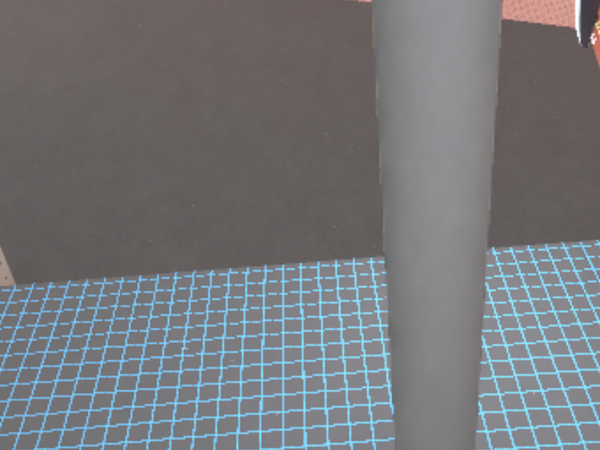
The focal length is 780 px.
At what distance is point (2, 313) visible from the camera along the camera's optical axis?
91.2cm

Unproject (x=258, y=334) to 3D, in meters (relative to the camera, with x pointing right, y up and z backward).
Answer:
(-0.045, -0.119, -0.849)

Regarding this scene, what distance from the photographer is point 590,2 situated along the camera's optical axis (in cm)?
51.3

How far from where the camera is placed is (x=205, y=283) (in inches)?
36.36

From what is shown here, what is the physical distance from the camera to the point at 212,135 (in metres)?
2.909

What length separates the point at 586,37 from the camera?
539 mm

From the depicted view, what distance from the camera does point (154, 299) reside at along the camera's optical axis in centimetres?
90.9

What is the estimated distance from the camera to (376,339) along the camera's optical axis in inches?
32.56

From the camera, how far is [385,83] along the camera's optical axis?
0.294 meters

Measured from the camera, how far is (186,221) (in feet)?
8.172
